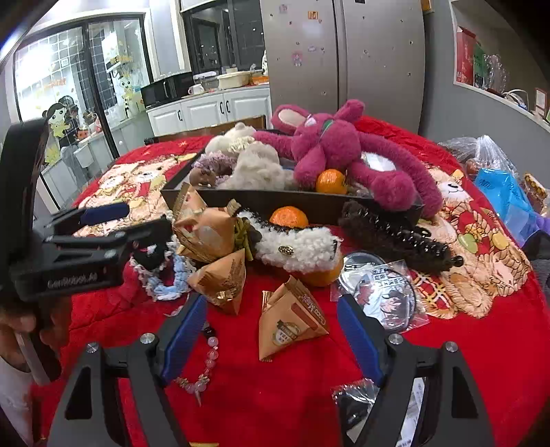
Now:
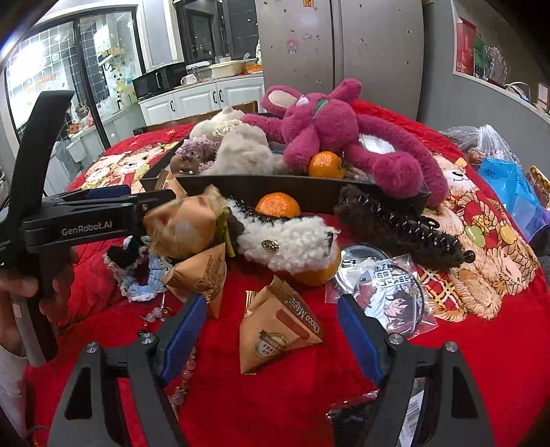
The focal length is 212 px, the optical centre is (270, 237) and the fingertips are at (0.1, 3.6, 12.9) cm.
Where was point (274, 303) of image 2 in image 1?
[290, 298]
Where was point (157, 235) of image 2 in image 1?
[184, 241]
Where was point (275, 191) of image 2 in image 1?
[286, 204]
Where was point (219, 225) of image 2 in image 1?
[239, 233]
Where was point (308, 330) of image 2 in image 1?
[316, 322]
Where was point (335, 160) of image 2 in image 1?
[339, 177]
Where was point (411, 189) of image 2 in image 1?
[405, 204]
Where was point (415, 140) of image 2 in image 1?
[411, 157]
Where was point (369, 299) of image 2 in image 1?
[368, 298]
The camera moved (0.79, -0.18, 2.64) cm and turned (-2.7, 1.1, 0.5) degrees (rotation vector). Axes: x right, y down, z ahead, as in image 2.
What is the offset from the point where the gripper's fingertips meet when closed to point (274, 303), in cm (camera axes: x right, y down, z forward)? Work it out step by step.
Match in image 1: (290, 298)
Lens distortion: small
Without the rotation = (290, 298) rotated by (2.7, -1.1, -0.5) degrees = (286, 287)
Shift in y = 287 - 303 = -16 px
Pixels from centre = 287 - 237 = 50 px
Depth = (focal length × move down - pixels from centre × move ahead) / shift = (212 × (-0.18) - 50 × 2.64) / (-16) = (-38.16 - 132) / (-16) = -170.16 / (-16) = 10.6 cm
Right of the camera = (x - centre x) × depth / focal length = (274 - 270) × 10.6 / 212 = 0.2 cm
Down from the camera = (y - centre y) × depth / focal length = (303 - 237) × 10.6 / 212 = 3.3 cm
Offset = (right, down, depth) - fingertips = (0.2, 3.3, 10.6) - (0.1, 3.6, 12.9) = (0.1, -0.3, -2.3) cm
Would the fingertips close on that exact spot? yes
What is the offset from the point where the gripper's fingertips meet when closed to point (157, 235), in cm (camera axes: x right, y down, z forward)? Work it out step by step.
Match in image 1: (184, 241)
Lens distortion: too large to triangulate
Estimated depth ≈ 12.8 cm
Right of the camera ≈ -7.6 cm
Down from the camera ≈ -0.1 cm
Offset = (right, down, depth) - fingertips = (-7.6, -0.1, 12.8) - (0.1, 3.6, 12.9) = (-7.7, -3.7, -0.1) cm
Would the fingertips close on that exact spot? no
